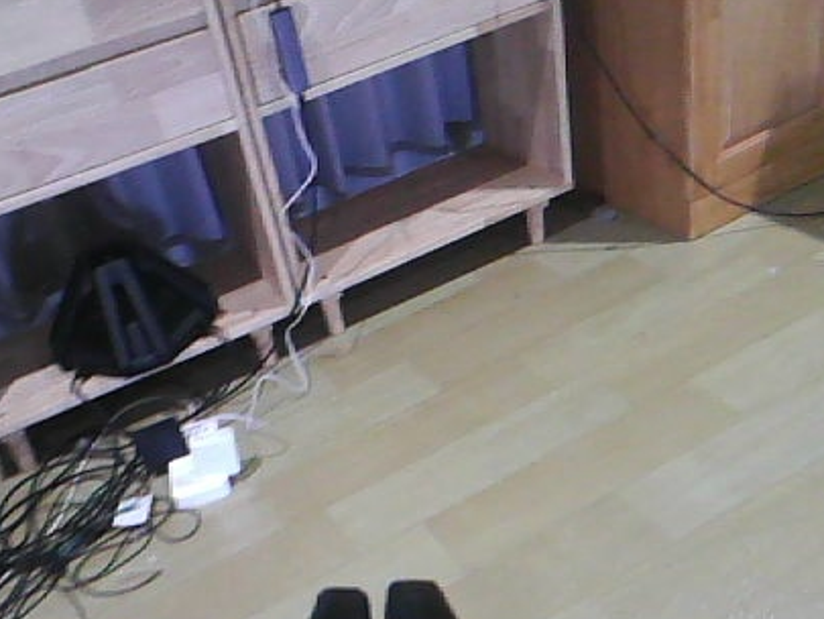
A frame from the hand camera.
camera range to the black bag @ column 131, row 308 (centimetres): 169
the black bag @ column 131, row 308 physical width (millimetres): 231
